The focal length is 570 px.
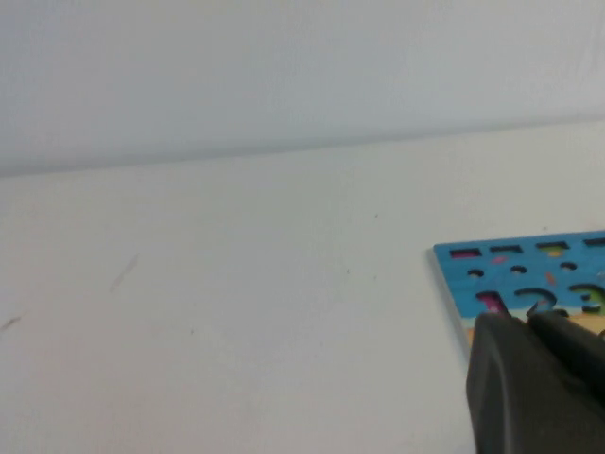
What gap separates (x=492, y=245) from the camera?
0.47 metres

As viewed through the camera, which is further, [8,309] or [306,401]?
[8,309]

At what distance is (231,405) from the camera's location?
34.5 cm

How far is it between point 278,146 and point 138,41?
190 millimetres

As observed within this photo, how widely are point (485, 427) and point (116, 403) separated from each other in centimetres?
29.5

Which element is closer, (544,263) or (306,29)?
(544,263)

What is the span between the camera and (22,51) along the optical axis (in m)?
0.59

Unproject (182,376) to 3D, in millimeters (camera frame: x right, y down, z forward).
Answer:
(-78, 92, 371)

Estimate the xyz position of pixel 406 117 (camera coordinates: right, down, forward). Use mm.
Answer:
(121, -138, 687)

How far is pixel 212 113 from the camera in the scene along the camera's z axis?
0.65 m

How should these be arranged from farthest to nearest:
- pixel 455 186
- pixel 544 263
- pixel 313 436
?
1. pixel 455 186
2. pixel 544 263
3. pixel 313 436

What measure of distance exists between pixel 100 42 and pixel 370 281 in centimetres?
37.8

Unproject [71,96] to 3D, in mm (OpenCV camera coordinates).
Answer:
(-250, -148, 623)

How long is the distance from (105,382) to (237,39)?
0.39 metres

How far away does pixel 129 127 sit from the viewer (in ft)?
2.13

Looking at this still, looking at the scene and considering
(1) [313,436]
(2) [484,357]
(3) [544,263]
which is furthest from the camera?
(3) [544,263]

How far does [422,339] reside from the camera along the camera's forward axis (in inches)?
15.14

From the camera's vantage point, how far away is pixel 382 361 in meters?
0.37

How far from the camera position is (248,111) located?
25.77 inches

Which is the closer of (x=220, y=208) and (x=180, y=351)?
(x=180, y=351)

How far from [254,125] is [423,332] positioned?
1.193 feet

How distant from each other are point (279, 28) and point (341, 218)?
0.21 metres

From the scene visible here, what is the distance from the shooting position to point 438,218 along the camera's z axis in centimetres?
53.2
